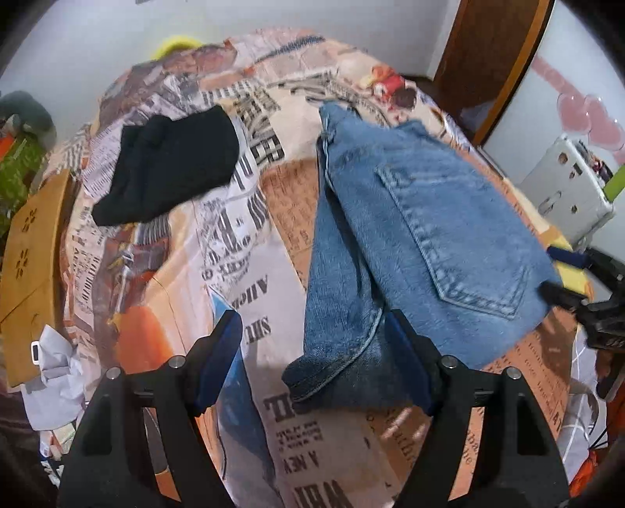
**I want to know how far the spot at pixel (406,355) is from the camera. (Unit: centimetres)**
That's 8.5 cm.

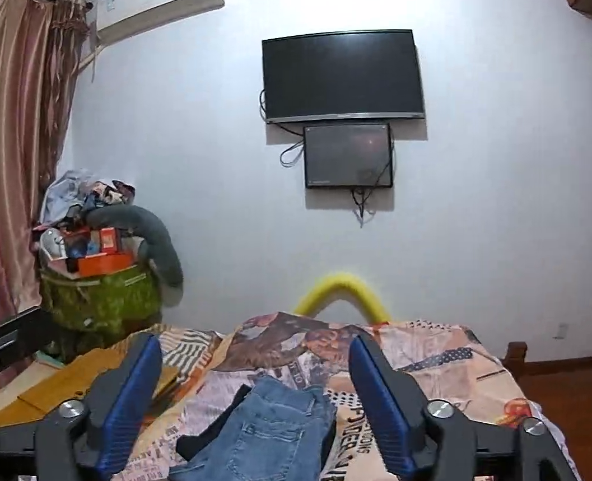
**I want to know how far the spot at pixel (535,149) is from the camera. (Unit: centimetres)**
That's 136.7 cm.

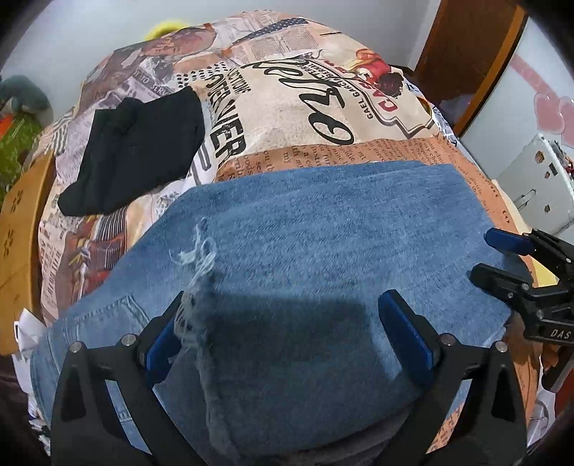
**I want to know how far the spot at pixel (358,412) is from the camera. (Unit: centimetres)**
That's 7.7 cm.

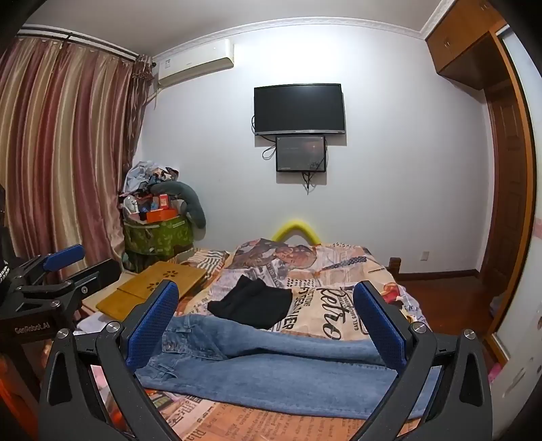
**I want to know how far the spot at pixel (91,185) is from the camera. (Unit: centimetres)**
That's 132.4 cm.

